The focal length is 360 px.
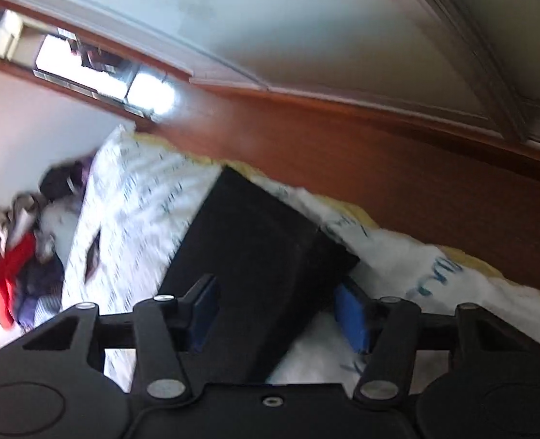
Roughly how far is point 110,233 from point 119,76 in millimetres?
3588

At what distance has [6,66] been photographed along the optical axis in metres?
1.88

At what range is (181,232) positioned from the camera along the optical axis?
10.42 inches

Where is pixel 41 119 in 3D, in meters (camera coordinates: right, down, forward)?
(-1.665, -0.706, 2.172)

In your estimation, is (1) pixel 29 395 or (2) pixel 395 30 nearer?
(1) pixel 29 395

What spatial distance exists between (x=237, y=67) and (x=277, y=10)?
561 mm

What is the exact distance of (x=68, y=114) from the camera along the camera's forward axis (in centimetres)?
227.5

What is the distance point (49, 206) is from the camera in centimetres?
217.3

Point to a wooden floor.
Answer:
[440, 189]

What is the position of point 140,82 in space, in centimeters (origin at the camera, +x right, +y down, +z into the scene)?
(-129.0, -134.9, 323.4)

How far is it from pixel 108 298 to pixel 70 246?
1961mm

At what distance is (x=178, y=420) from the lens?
0.165ft

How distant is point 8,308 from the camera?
6.069 ft

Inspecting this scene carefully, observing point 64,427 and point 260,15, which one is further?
point 260,15

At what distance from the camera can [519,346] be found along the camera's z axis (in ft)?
0.21

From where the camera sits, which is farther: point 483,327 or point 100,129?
point 100,129

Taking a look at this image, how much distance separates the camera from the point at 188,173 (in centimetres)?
29.7

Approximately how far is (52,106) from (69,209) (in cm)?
79.7

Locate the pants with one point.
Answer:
(251,246)
